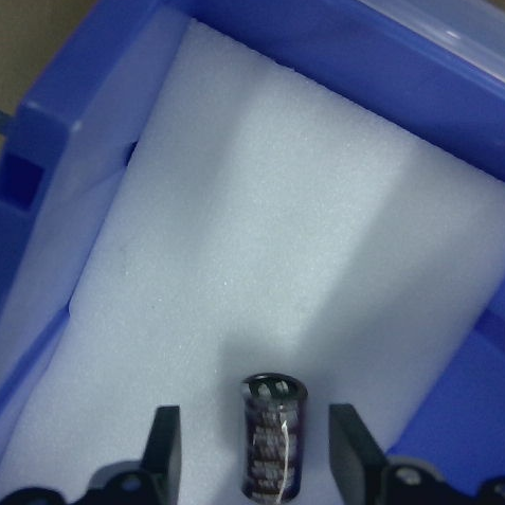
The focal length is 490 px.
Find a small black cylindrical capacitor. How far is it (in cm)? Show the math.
Position in the image: (273, 436)
Endpoints: (246, 438), (303, 439)
Size in the image = √((303 - 246)² + (439 - 438)²) = 57 px
Real size ≈ 2.6 cm
Depth = focal length · real size / size in the image = 490 · 2.6 / 57 = 22.4 cm
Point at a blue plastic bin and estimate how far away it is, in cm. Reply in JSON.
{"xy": [44, 176], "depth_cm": 12.8}
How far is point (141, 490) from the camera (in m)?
0.115
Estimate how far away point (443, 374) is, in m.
0.240
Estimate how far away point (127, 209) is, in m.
0.225
